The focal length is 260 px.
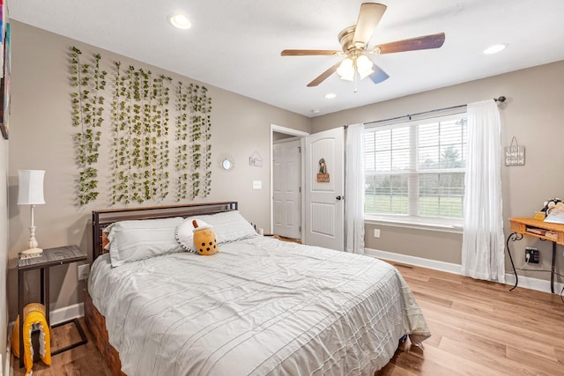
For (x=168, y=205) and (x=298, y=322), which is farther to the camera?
(x=168, y=205)

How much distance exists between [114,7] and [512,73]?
13.5 feet

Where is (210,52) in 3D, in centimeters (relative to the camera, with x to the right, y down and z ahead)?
(-71, -134, 253)

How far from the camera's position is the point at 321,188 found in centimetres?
460

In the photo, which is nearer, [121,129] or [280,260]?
[280,260]

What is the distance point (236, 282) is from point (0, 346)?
1.25 metres

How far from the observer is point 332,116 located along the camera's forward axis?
4.68m

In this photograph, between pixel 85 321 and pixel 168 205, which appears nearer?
pixel 85 321

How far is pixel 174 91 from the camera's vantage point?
117 inches

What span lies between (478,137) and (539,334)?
2159mm

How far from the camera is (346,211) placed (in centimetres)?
436

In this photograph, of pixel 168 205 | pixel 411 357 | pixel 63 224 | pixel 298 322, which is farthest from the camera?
pixel 168 205

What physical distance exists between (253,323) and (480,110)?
3645 millimetres

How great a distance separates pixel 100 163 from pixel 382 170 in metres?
3.77

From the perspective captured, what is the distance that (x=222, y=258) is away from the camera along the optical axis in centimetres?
216

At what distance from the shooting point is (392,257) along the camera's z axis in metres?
4.00

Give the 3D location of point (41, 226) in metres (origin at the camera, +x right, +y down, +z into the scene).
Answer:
(-2.00, 0.32, 2.13)

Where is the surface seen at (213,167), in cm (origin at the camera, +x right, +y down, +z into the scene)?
(-90, -27, 338)

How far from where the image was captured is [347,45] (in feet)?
6.87

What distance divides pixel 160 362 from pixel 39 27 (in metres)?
2.76

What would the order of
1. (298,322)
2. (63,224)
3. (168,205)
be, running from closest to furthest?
(298,322)
(63,224)
(168,205)

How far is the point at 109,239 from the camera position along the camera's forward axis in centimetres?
213

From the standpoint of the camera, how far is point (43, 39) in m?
2.15
